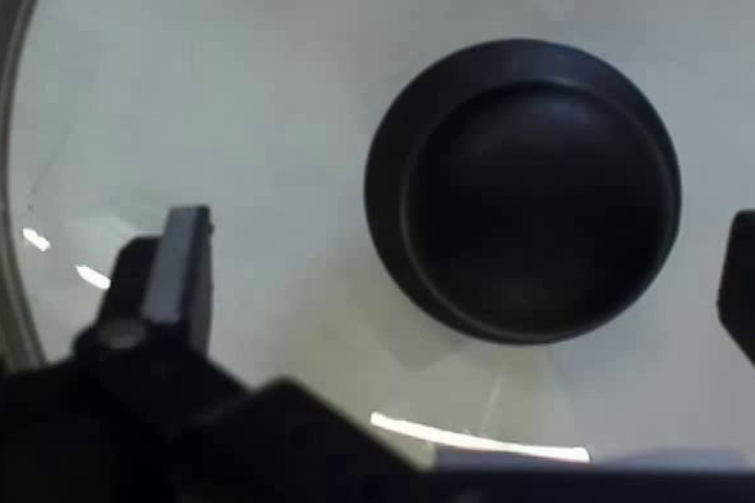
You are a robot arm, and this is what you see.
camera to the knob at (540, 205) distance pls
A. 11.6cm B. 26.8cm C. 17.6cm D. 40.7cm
C. 17.6cm
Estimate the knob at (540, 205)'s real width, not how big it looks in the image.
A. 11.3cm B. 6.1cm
B. 6.1cm
